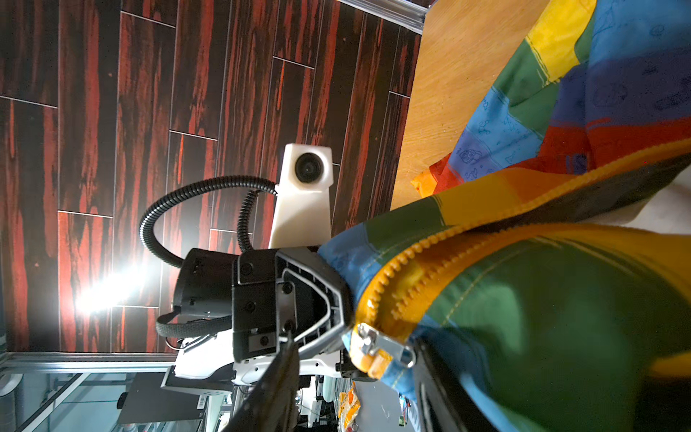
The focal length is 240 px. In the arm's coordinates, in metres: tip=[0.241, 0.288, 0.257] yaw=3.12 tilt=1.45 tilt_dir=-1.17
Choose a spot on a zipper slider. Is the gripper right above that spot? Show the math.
Zipper slider: at (375, 341)
Going straight down, the gripper lands: right of the picture
Error right in the picture ≈ 0.010 m, ignoring height (the point only appears left of the landing spot because of the viewpoint)
Error up in the picture ≈ 0.001 m
Picture right, in the arm's axes = (cos(yaw), sin(yaw)) = (cos(3.12), sin(3.12)) = (-1.000, 0.022)
Picture up, in the arm's axes = (-sin(yaw), cos(yaw)) = (-0.022, -1.000)
Move = error right * picture right + error up * picture up = 0.010 * (-1.000, 0.022) + 0.001 * (-0.022, -1.000) = (-0.010, -0.001) m
New position = tip + move = (0.241, 0.288) + (-0.010, -0.001) = (0.231, 0.287) m
Length of the move = sqrt((-0.010)^2 + (-0.001)^2) = 0.010 m
Lined up (within 0.02 m)? 0.010 < 0.02, so yes
